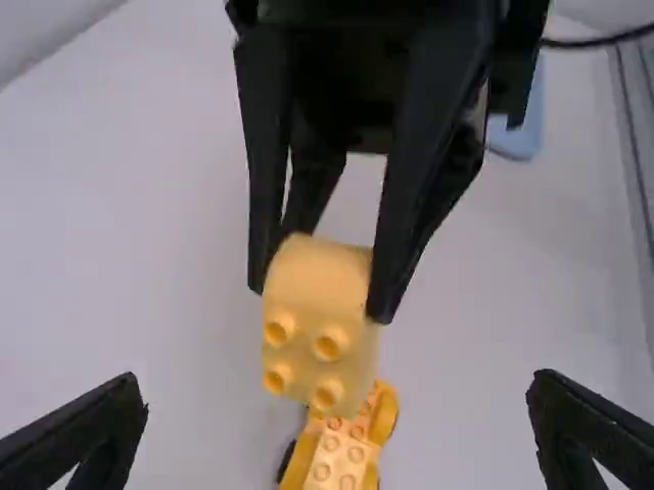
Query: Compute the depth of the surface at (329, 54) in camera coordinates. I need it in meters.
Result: The surface at (329, 54) sits about 0.125 meters away.
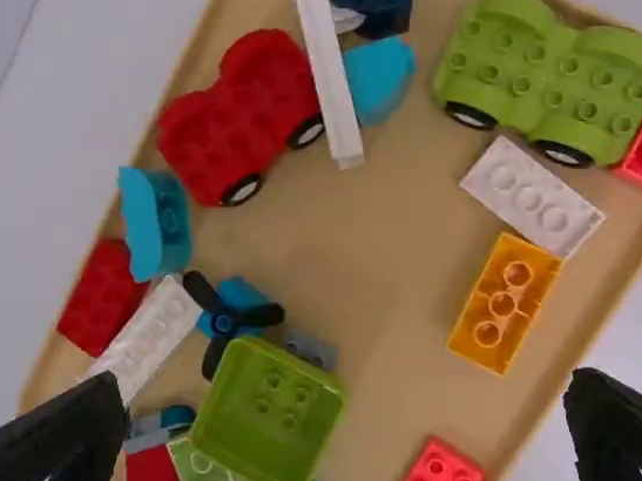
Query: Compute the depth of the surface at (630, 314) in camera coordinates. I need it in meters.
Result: The surface at (630, 314) sits about 0.225 meters away.
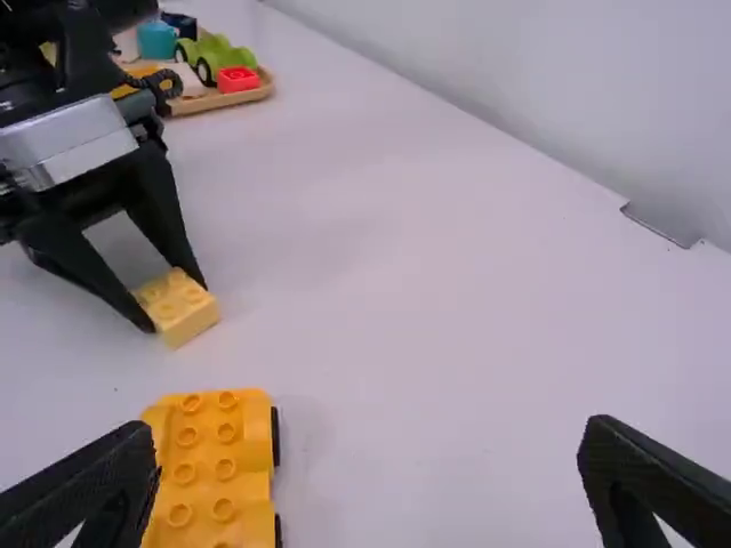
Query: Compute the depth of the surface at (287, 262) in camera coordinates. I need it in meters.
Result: The surface at (287, 262) sits about 0.310 meters away.
